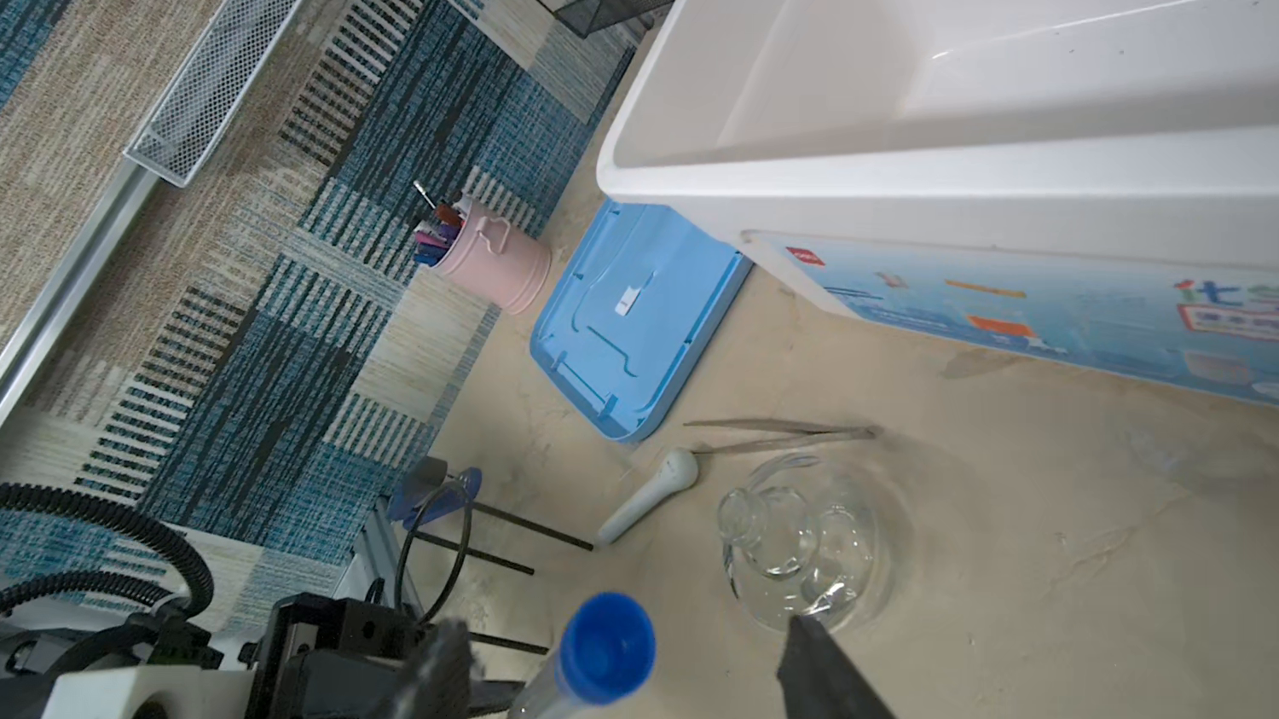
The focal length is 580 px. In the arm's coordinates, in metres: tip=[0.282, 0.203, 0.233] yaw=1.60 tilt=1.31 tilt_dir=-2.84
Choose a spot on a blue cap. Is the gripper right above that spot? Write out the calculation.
Blue cap: pixel (607, 659)
Going straight down, the gripper lands at: (630, 659)
Offset right in the picture: about -0.004 m
Offset up in the picture: about 0.001 m
Picture right, in the arm's axes = (cos(yaw), sin(yaw)) = (cos(1.60), sin(1.60)) = (-0.029, 1.000)
Picture up, in the arm's axes = (-sin(yaw), cos(yaw)) = (-1.000, -0.029)
Move = offset right * picture right + offset up * picture up = -0.004 * (-0.029, 1.000) + 0.001 * (-1.000, -0.029) = (-0.001, -0.004) m
New position = tip + move = (0.282, 0.203) + (-0.001, -0.004) = (0.281, 0.199) m
Length of the move = sqrt((-0.001)^2 + (-0.004)^2) = 0.004 m
Lined up (within 0.02 m)? 0.004 < 0.02, so yes
